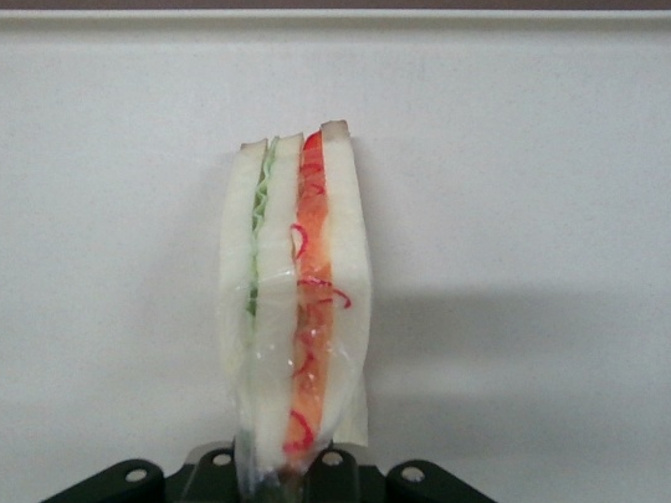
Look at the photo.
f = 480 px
1. Please report the distance between the lens and the spot at pixel (x=475, y=311).
Somewhere near 22.3 centimeters.
2. how far is it the spot at pixel (x=475, y=311) to the sandwich located at (x=297, y=299)
About 11.7 centimeters, straight-line.
3. For this image, determine the depth of the sandwich located at (x=297, y=299).
About 13.4 centimeters.
4. Less than 60 centimeters between the lens and the spot at pixel (x=628, y=317)?
yes
5. How much distance lies between the spot at pixel (x=343, y=468) and the spot at pixel (x=146, y=32), point to point?
Close to 19.8 centimeters.
6. How far would I have to move to get from the spot at pixel (x=27, y=82) to the spot at pixel (x=628, y=317) in a straight line?
Roughly 29.4 centimeters in a straight line.
7. Relative to the camera, is the spot at pixel (x=343, y=468) farther off than the spot at pixel (x=418, y=365)?
no
